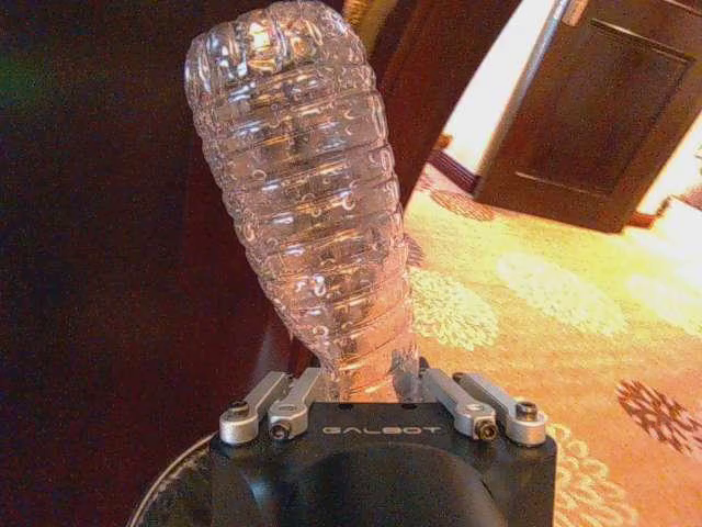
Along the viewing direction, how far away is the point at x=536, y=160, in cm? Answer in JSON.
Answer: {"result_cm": 189.0}
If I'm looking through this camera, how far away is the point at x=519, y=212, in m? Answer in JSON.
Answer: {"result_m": 2.011}
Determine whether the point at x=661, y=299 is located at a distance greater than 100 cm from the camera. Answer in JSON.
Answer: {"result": true}
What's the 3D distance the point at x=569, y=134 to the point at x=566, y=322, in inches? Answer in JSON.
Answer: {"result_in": 39.6}
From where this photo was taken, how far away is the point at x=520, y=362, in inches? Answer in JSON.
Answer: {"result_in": 39.5}
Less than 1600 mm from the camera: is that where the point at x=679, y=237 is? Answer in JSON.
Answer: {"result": false}
